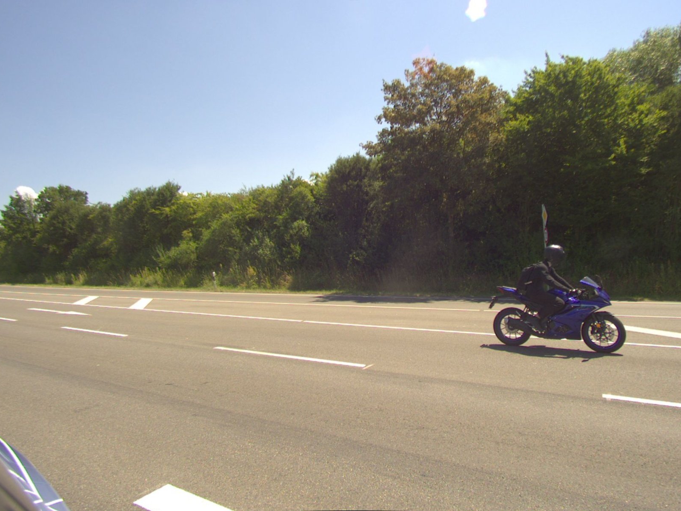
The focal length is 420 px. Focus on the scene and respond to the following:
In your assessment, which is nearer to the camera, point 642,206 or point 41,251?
point 642,206

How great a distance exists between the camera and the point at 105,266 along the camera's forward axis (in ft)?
134

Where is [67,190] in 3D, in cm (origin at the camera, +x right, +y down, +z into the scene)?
(-3163, -730, 5048)

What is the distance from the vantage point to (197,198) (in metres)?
35.8

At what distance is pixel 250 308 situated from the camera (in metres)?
15.1

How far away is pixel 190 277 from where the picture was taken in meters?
29.9

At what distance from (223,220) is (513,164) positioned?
25685mm

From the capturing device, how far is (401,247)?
20.7 metres

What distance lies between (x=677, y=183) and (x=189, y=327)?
17.8m

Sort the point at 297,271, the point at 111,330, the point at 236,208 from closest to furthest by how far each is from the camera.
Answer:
the point at 111,330 < the point at 297,271 < the point at 236,208

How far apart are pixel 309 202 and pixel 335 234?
14.9 feet

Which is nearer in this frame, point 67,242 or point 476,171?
point 476,171

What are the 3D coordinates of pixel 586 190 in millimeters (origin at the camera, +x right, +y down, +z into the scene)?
(9932, -2523, 16749)

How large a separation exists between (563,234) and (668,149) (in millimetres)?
4983

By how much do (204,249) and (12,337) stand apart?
65.1 feet

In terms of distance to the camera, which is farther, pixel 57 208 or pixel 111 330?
pixel 57 208

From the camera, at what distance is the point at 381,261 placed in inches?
856

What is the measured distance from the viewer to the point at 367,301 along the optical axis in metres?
16.6

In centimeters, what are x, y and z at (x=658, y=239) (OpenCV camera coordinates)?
(1230, -58, 1597)

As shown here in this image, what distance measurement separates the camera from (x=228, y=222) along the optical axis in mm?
29281

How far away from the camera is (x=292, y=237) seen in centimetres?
2566

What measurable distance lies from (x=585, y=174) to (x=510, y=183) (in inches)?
110

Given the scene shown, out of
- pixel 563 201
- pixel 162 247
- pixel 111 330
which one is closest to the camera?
pixel 111 330
